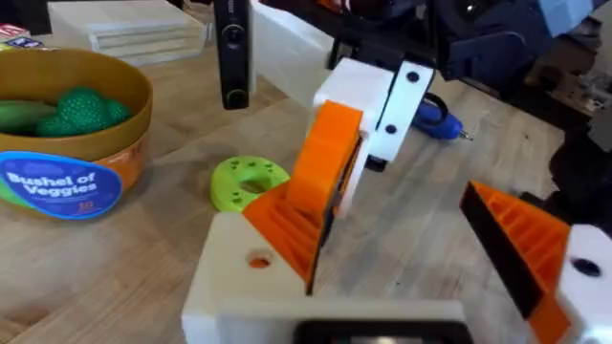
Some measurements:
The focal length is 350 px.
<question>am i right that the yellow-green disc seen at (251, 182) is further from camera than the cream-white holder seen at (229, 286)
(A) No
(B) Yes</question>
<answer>B</answer>
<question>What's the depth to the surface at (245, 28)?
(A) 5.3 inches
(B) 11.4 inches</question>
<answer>B</answer>
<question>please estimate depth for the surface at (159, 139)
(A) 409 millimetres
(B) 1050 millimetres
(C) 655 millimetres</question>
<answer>A</answer>
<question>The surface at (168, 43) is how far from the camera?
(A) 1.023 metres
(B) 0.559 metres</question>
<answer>B</answer>
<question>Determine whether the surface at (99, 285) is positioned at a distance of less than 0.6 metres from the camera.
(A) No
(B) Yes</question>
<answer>B</answer>
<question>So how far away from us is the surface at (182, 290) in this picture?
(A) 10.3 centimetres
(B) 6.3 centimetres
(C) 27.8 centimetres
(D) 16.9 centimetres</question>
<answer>C</answer>
